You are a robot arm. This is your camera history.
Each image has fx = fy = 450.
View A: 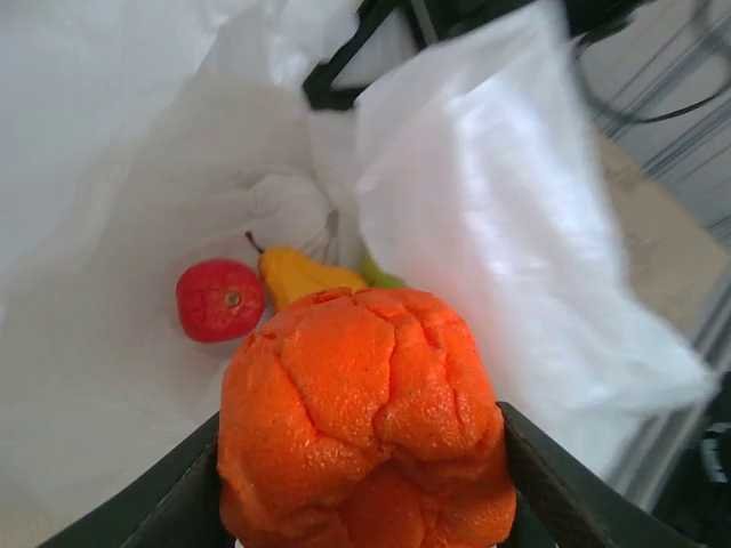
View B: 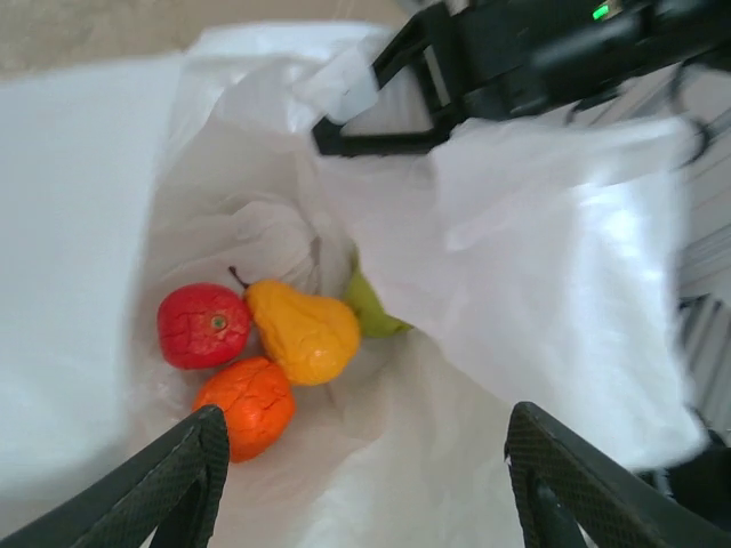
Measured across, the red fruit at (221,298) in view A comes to 0.06 m.
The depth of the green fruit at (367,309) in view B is 0.35 m.
